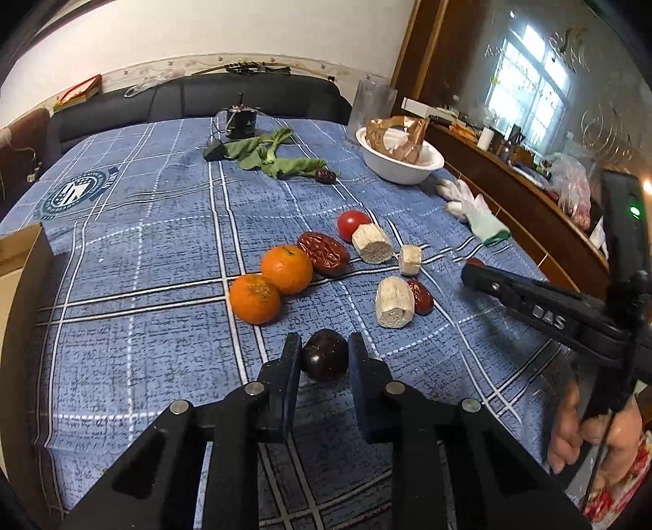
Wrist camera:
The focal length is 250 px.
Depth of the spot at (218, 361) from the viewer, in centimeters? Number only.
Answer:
12.9
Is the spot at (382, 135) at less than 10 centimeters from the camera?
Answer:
No
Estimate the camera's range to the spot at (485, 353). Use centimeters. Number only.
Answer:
17.1
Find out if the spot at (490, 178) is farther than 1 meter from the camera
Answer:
No
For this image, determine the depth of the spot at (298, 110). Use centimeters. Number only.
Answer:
107.2
